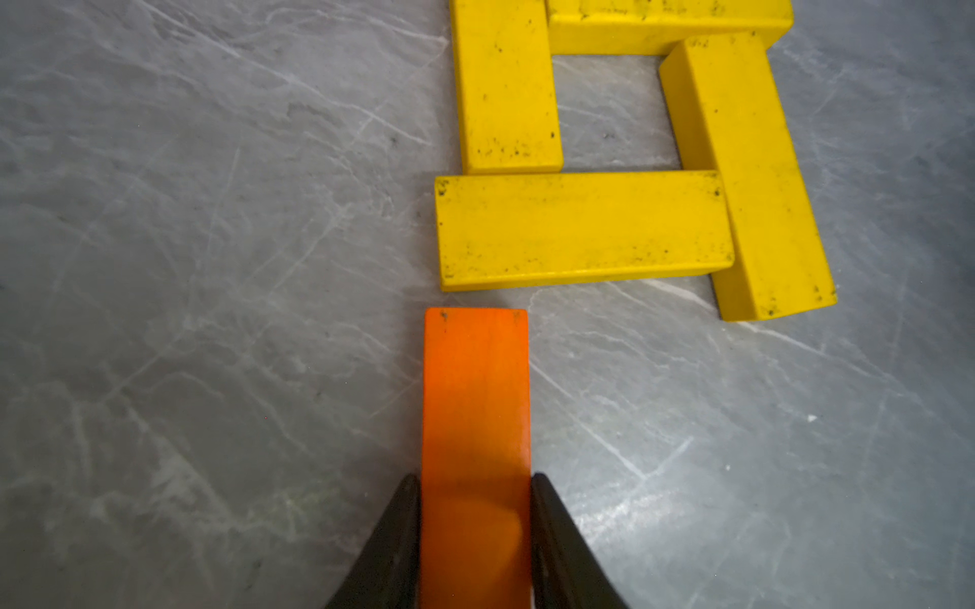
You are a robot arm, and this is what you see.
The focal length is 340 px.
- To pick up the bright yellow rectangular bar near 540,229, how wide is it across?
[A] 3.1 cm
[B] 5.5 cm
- A
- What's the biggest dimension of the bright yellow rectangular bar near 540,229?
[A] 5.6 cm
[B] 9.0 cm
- B
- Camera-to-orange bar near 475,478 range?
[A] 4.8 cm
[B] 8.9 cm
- B
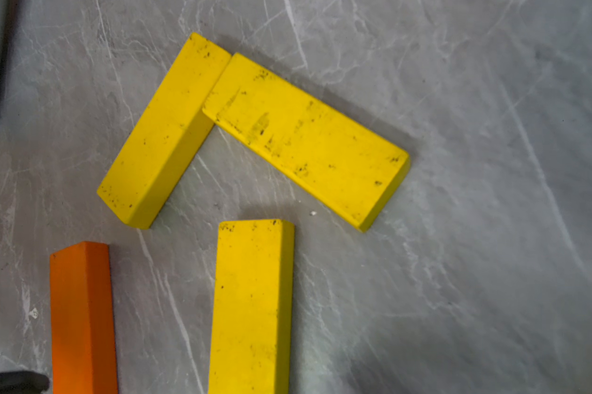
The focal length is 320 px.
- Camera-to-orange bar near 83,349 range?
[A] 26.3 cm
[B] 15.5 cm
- B
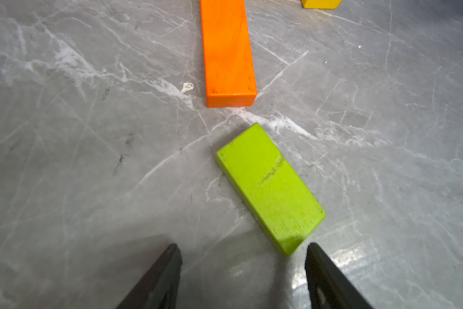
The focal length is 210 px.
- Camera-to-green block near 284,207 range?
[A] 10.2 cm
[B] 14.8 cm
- A
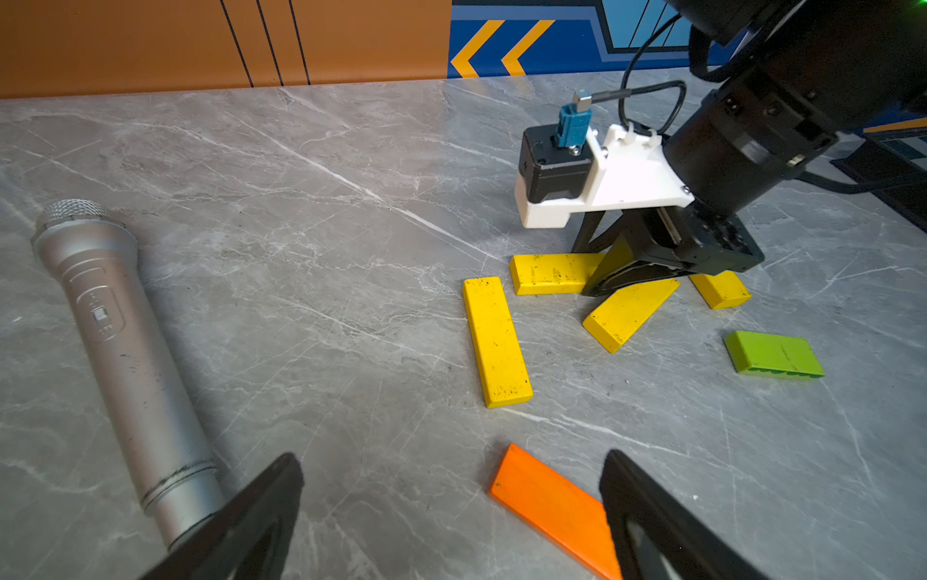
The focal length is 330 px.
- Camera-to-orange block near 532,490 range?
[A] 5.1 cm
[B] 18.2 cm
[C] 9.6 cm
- B
